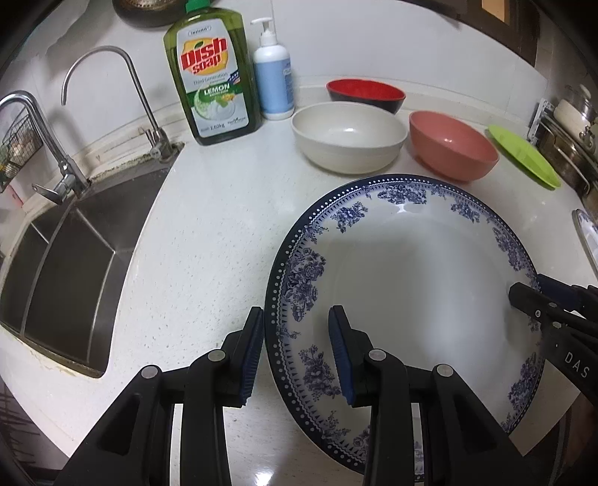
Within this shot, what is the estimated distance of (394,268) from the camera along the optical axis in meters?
0.133

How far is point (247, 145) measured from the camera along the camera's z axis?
26.5 cm

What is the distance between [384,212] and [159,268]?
7.09 inches

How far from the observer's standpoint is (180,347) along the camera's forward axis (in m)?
0.132

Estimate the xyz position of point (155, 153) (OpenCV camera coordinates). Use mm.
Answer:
(-206, -147, 269)

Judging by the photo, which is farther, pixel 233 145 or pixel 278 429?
pixel 233 145

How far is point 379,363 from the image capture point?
6.8 centimetres

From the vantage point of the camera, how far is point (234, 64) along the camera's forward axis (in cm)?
19.4

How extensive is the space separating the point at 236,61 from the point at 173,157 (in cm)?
17.7

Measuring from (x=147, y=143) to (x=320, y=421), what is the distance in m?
0.471

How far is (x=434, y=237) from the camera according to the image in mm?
139

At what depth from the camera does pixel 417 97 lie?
30.1 centimetres

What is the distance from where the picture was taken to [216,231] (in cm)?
18.6

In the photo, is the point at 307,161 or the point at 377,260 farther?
the point at 307,161

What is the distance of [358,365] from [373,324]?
0.161 feet

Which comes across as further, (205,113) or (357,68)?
(357,68)

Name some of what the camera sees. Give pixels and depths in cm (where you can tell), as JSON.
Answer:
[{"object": "white pump bottle", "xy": [273, 75], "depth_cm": 23.9}, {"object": "steel sink", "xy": [67, 269]}, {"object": "green dish soap bottle", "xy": [213, 75], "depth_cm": 19.6}]

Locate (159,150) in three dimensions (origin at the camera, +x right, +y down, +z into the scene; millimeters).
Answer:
(-200, -151, 270)
